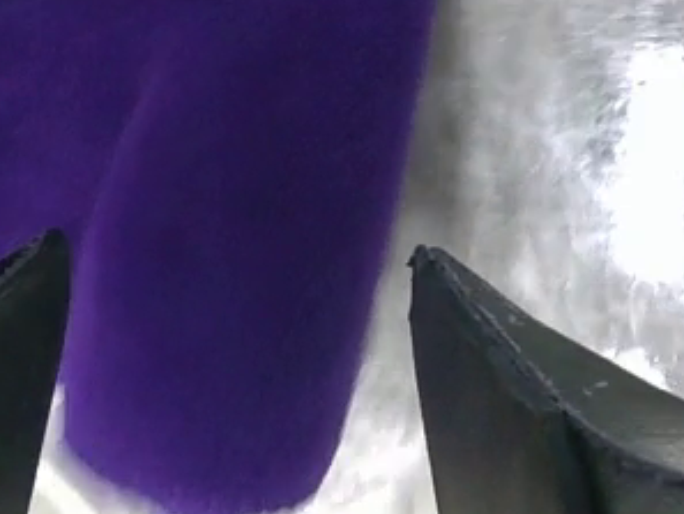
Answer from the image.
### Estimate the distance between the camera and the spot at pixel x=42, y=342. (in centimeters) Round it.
13 cm or so.

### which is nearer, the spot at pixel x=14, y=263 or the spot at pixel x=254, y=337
The spot at pixel x=14, y=263 is closest.

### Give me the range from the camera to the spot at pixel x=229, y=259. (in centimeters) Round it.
I'd estimate 16 cm.

